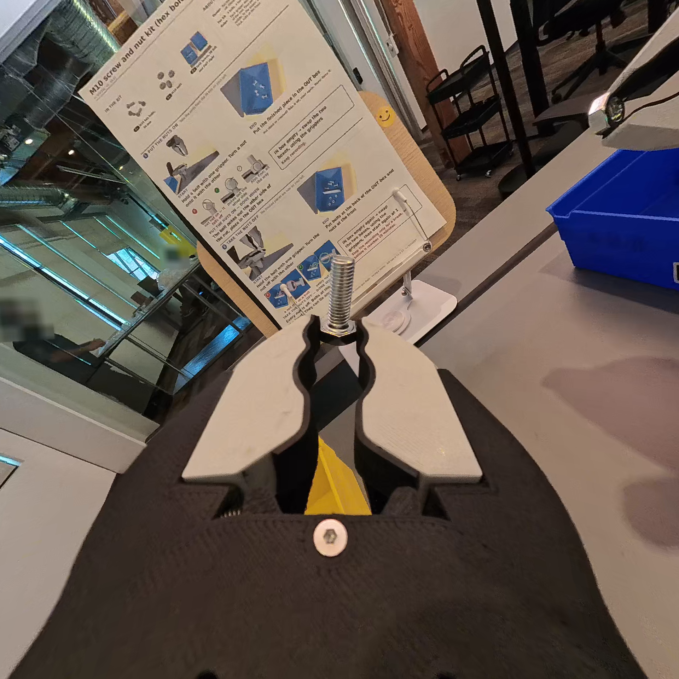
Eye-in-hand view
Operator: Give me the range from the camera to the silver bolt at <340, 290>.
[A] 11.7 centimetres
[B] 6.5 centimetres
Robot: [A] 11.7 centimetres
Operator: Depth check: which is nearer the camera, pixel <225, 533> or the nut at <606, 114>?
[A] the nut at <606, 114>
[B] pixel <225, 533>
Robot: [B] pixel <225, 533>
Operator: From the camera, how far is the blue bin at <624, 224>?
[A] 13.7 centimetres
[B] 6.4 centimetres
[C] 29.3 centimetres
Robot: [C] 29.3 centimetres
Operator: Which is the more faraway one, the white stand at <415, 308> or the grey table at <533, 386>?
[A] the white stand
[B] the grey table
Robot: [A] the white stand
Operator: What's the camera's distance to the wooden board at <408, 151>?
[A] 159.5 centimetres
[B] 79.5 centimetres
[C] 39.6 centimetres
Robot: [C] 39.6 centimetres
